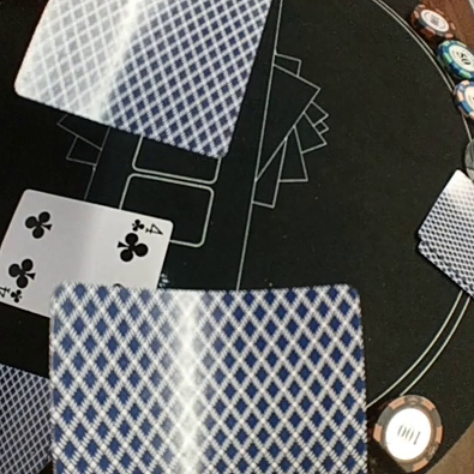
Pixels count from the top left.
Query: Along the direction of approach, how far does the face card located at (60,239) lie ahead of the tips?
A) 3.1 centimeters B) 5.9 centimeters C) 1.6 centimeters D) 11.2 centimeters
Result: D)
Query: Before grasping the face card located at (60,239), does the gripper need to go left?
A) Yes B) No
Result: A)
